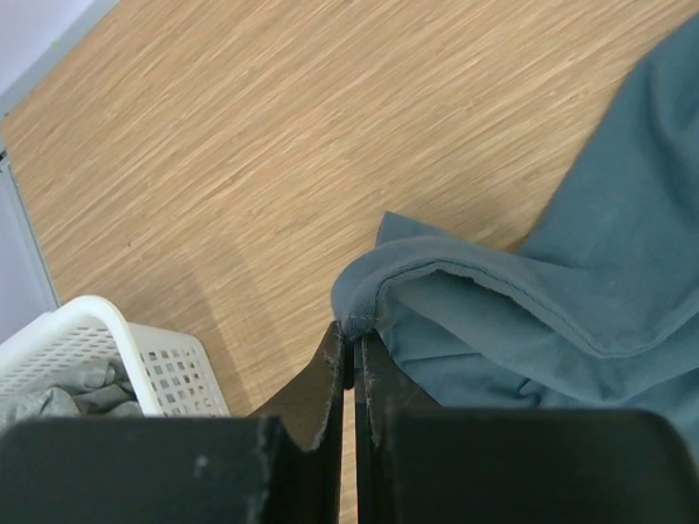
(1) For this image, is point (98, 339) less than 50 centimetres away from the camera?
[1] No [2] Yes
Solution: 2
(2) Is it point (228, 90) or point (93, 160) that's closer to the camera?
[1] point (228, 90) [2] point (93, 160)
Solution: 1
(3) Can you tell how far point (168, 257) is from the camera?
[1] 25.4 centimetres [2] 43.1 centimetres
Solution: 2
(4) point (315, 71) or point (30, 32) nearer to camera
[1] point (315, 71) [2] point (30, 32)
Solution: 1
